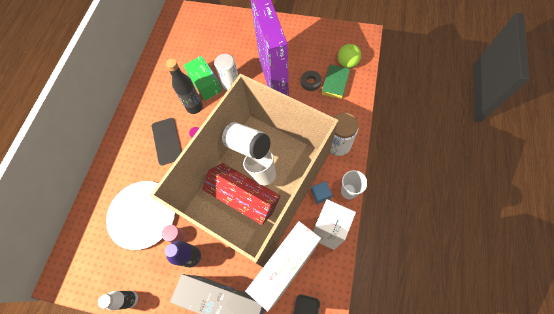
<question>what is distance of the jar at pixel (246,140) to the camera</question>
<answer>84.3 centimetres.</answer>
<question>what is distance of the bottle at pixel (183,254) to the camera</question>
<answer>79.5 centimetres.</answer>
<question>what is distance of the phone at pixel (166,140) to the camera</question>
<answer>105.1 centimetres.</answer>
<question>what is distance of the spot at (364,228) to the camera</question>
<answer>181.7 centimetres.</answer>
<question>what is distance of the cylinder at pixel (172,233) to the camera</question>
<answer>88.3 centimetres.</answer>
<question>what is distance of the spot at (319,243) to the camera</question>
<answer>90.9 centimetres.</answer>
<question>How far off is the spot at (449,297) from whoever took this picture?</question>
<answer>166.6 centimetres.</answer>
